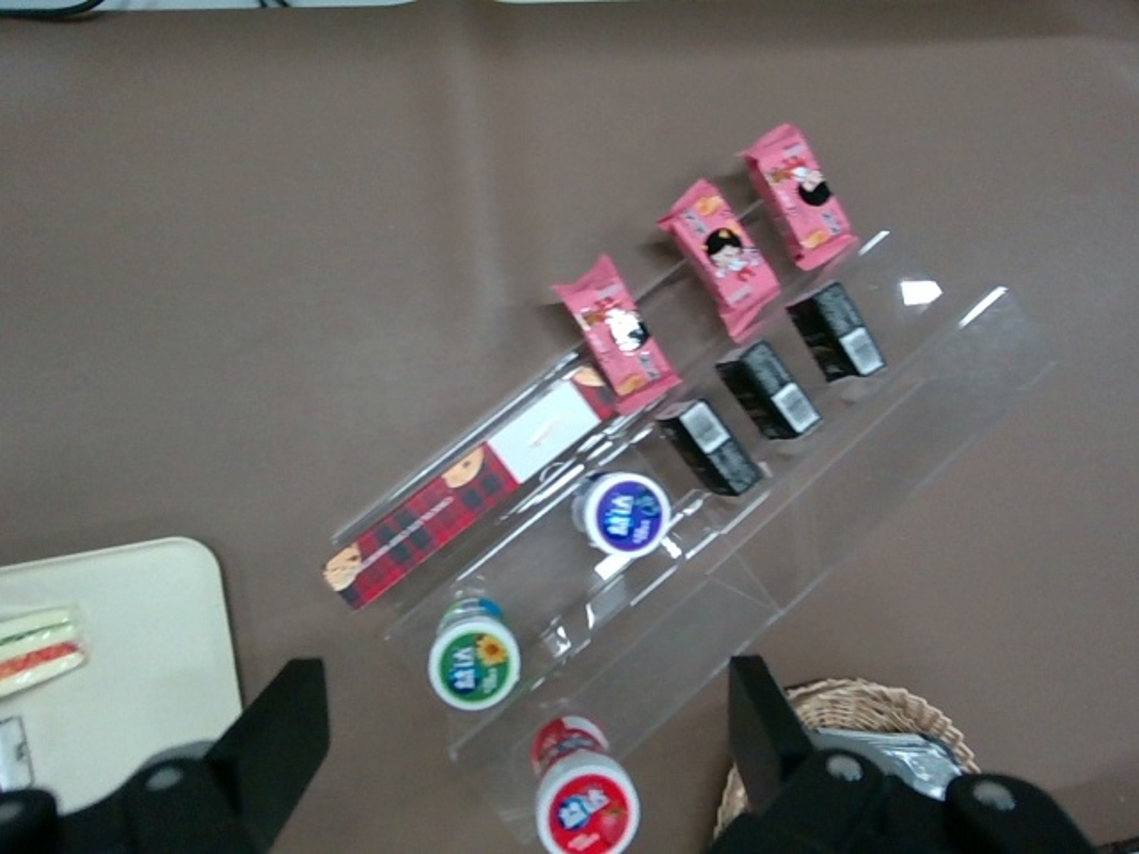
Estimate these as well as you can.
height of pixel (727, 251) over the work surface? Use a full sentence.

Relative to the work surface, the height of pixel (727, 251) is 0.067 m.

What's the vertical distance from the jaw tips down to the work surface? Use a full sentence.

The tool tip's height over the work surface is 0.449 m.

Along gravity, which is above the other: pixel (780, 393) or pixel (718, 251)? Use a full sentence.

The one that's higher is pixel (780, 393).

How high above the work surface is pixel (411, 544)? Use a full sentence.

Pixel (411, 544) is 0.112 m above the work surface.

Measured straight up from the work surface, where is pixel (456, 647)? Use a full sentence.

Measured up from the work surface, pixel (456, 647) is at 0.172 m.

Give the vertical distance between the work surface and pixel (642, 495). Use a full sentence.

Pixel (642, 495) is 0.174 m above the work surface.

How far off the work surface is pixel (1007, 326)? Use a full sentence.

Relative to the work surface, the height of pixel (1007, 326) is 0.140 m.

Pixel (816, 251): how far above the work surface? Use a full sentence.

Relative to the work surface, the height of pixel (816, 251) is 0.060 m.

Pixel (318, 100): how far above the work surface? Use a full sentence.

Measured up from the work surface, pixel (318, 100) is at 0.000 m.

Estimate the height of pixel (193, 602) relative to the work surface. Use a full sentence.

Relative to the work surface, the height of pixel (193, 602) is 0.000 m.

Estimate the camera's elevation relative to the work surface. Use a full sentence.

The lens's height over the work surface is 0.606 m.

